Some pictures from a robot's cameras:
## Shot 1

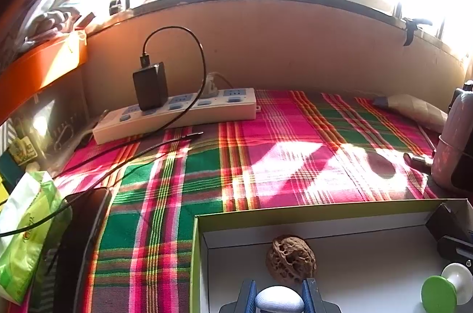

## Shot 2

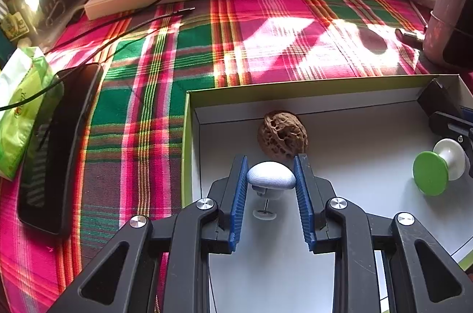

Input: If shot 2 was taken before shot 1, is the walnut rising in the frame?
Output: No.
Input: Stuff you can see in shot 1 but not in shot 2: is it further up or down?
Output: Up.
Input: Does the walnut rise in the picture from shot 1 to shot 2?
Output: Yes.
